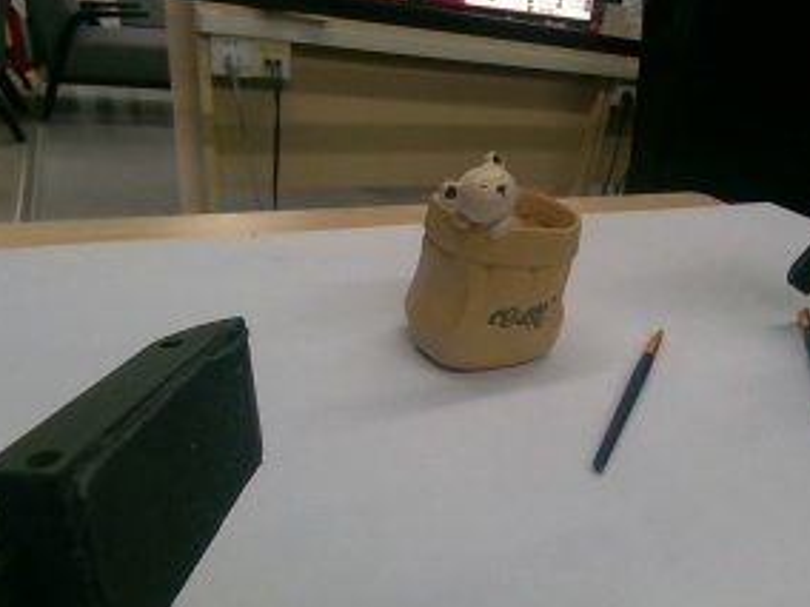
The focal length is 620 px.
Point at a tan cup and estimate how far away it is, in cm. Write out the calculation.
Location: (489, 283)
Endpoints: (419, 265), (564, 295)
Span in pixels = √((564 − 419)² + (295 − 265)²) = 148 px
Real span ≈ 7.5 cm
Distance from the camera = focal length × real span ÷ span in pixels = 620 × 7.5 ÷ 148 = 31.4 cm
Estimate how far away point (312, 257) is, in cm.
40.6
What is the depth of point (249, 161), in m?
1.538
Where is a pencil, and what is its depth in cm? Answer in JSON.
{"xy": [640, 374], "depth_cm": 32.9}
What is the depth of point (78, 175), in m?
2.456
